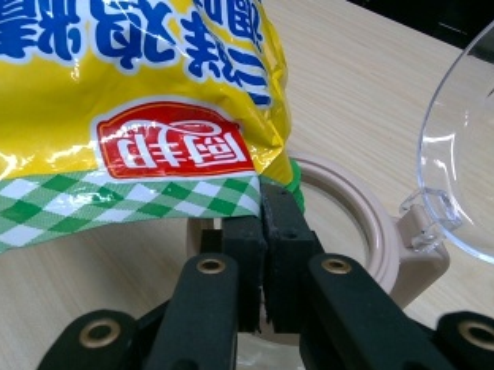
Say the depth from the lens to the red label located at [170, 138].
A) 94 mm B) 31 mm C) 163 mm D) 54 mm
A
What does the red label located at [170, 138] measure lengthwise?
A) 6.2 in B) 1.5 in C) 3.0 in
B
